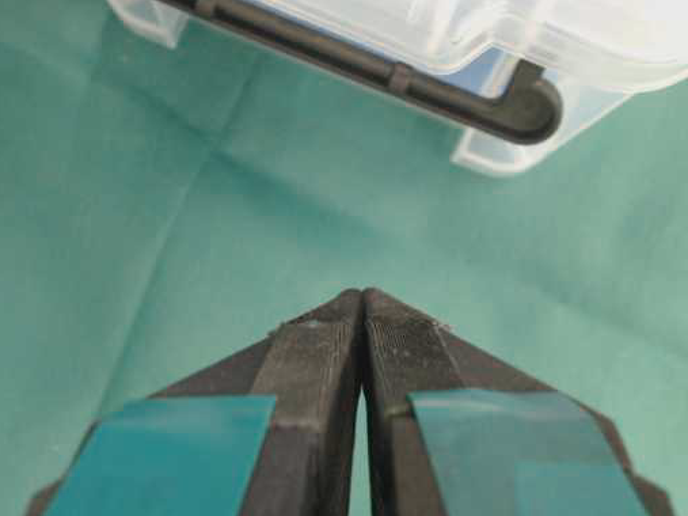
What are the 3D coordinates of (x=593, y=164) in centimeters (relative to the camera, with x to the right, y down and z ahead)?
(10.1, -3.8, 35.0)

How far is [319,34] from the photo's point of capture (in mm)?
241

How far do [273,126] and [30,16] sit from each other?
106 mm

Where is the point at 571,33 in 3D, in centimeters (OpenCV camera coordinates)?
(5.2, -5.1, 19.8)

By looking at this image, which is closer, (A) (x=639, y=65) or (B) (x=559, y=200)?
(A) (x=639, y=65)

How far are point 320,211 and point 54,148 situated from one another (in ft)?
0.351

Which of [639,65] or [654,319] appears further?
[654,319]

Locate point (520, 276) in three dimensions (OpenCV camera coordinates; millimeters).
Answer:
(70, 7, 345)

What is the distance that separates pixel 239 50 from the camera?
1.139 ft

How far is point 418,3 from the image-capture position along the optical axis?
0.202m

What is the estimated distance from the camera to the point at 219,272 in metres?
0.338

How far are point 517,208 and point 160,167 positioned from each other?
143mm

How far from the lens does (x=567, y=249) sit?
347 millimetres

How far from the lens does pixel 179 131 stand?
1.125 feet

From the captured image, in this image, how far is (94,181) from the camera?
0.339m

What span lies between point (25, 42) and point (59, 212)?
0.069 m

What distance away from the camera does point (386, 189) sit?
0.345 meters

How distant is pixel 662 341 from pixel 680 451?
0.145 ft

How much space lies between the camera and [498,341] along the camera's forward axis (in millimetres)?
342

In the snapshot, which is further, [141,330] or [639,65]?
[141,330]

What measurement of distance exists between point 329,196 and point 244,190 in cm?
3.3
